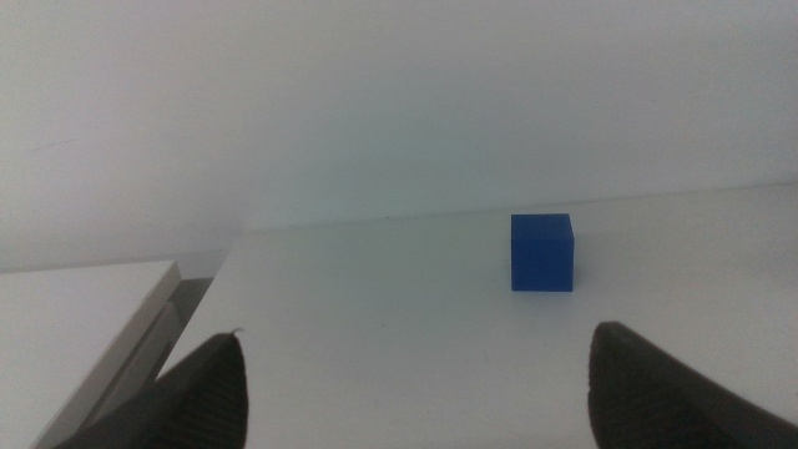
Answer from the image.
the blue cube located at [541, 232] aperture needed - 5 cm
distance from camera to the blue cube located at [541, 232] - 48 cm
